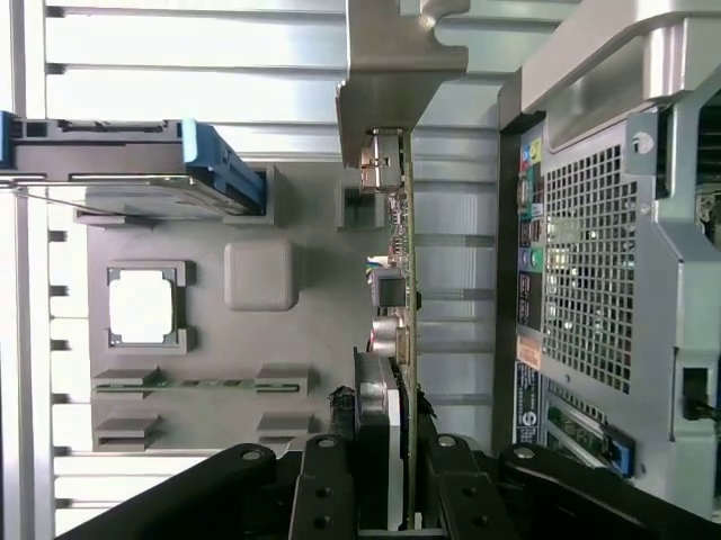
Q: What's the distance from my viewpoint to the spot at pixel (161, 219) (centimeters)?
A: 31.1 cm
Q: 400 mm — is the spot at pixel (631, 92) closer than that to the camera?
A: Yes
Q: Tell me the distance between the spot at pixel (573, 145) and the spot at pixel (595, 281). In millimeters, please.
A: 77 mm
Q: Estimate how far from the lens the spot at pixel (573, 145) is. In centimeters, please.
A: 23.8 cm
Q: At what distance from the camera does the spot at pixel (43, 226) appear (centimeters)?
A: 32.0 cm
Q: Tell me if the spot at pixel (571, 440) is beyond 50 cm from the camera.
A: No
